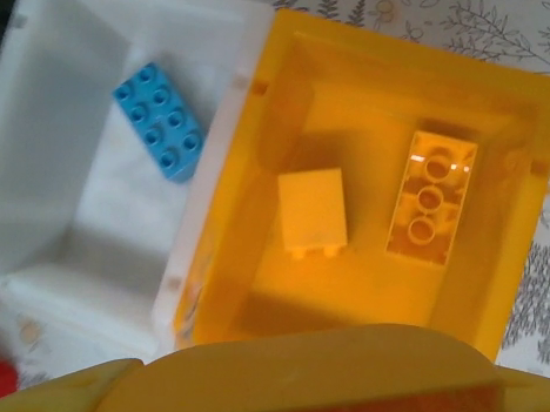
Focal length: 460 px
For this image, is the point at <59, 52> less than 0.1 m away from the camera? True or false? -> False
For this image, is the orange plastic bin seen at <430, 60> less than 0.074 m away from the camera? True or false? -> False
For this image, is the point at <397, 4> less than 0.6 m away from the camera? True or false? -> True
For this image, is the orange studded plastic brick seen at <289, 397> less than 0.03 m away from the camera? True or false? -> False
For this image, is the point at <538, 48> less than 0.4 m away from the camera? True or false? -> True
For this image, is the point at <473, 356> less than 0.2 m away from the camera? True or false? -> True
